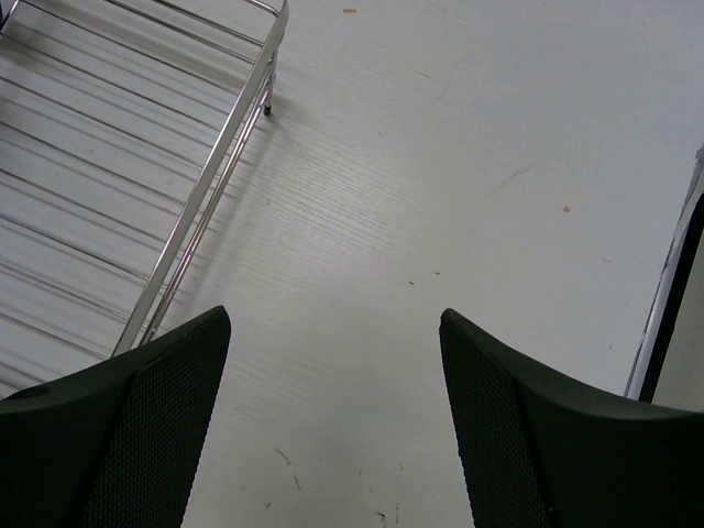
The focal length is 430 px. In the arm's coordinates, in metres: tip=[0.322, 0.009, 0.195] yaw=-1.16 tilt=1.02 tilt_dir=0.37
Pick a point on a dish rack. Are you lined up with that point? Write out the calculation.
Dish rack: at (133, 99)
Spot straight below the gripper: (328, 324)
Offset right in the image ~ -0.158 m
Offset up in the image ~ 0.175 m
Image right, in the arm's axes = (cos(yaw), sin(yaw)) = (cos(-1.16), sin(-1.16)) = (0.399, -0.917)
Image up, in the arm's axes = (-sin(yaw), cos(yaw)) = (0.917, 0.399)
Move = offset right * image right + offset up * image up = -0.158 * (0.399, -0.917) + 0.175 * (0.917, 0.399) = (0.097, 0.215) m
New position = tip + move = (0.322, 0.009) + (0.097, 0.215) = (0.419, 0.224) m
Length of the move = sqrt(0.097**2 + 0.215**2) = 0.236 m
Lined up (within 0.02 m)? 0.236 >= 0.02, so no
